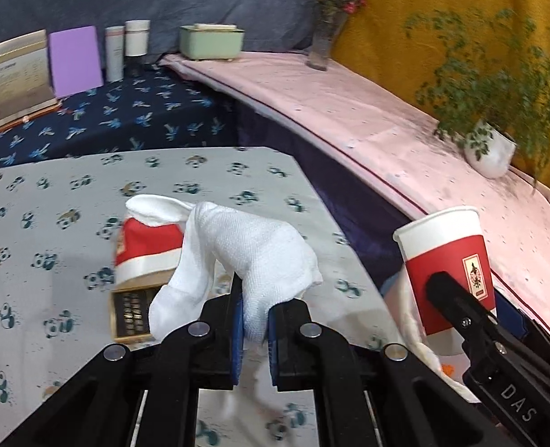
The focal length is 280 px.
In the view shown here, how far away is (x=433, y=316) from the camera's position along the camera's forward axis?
13.3cm

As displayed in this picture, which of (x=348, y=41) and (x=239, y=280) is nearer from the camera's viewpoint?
(x=239, y=280)

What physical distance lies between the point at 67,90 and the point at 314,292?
846 mm

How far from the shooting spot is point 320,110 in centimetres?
61.5

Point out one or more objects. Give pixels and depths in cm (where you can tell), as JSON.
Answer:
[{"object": "green box", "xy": [211, 39], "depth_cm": 70.2}, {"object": "crumpled white tissue", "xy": [249, 244], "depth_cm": 10.3}, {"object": "purple card", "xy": [74, 60], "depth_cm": 56.1}, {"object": "panda-print table", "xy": [8, 272]}, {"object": "card holder", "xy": [19, 78]}]

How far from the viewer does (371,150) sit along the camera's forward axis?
48.3cm

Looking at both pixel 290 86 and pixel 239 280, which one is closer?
pixel 239 280

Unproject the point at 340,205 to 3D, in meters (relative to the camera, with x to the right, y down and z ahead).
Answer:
(0.174, -0.047, 0.724)

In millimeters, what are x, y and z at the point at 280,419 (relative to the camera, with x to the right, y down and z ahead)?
(8, 170, 194)

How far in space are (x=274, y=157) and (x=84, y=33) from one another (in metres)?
0.752

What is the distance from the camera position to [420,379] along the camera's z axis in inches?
2.14

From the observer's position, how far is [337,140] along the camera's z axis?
0.497m

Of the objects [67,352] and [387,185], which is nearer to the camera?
[67,352]

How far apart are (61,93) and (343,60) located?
1123mm

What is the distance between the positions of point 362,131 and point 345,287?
0.404 m

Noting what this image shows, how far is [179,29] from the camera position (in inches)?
29.60

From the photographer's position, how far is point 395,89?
968 mm

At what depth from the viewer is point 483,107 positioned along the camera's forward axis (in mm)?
586
